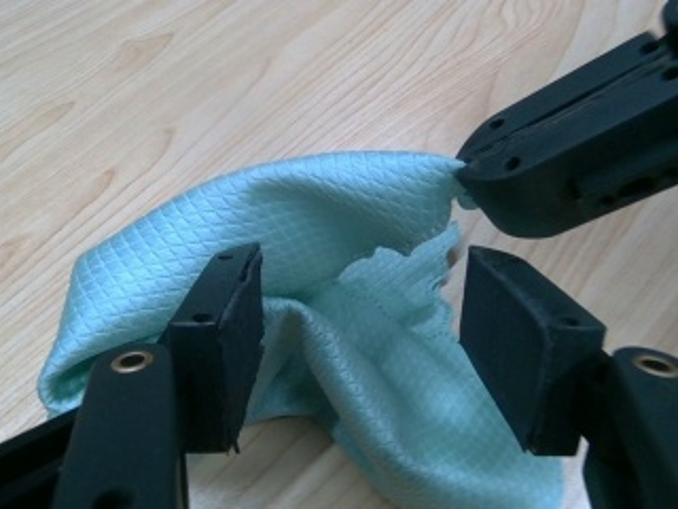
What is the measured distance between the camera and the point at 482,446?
0.128 m

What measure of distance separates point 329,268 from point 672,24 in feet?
0.260

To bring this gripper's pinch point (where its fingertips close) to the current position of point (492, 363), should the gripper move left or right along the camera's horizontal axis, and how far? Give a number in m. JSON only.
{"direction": "right", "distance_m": 0.024}

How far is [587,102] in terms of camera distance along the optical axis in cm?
8.5

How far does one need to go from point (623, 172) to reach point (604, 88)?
0.057ft

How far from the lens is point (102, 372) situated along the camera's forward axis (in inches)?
2.44

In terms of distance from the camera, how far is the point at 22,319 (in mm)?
165

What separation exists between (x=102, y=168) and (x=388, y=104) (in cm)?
13.4

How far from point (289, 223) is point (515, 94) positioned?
16.6 centimetres

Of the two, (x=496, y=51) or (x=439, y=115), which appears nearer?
(x=439, y=115)

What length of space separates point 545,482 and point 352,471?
0.169 feet

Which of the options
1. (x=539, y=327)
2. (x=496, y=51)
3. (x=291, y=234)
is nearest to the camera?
(x=539, y=327)

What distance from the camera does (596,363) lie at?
0.230ft

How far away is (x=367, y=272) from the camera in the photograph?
0.159m

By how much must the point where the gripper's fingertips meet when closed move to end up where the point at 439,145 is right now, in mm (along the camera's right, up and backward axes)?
(38, 53, -86)

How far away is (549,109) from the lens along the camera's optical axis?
9.1 centimetres

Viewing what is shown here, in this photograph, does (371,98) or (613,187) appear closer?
(613,187)

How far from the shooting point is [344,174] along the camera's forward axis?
0.288 feet

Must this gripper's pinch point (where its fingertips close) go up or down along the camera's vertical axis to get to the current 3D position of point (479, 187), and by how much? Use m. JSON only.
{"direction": "up", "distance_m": 0.019}

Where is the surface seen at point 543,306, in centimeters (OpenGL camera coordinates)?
(3.3, -0.8, -7.5)

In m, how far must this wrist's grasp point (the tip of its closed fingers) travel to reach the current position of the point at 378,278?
0.046

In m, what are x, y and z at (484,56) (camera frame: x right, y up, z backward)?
(0.070, 0.097, -0.227)

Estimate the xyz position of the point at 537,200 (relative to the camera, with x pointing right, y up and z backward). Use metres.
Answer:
(0.037, 0.010, -0.087)

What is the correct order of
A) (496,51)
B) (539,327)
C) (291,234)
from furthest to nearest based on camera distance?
(496,51)
(291,234)
(539,327)

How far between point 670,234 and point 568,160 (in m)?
0.122

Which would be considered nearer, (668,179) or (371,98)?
(668,179)

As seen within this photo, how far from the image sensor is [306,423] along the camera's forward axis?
142 millimetres
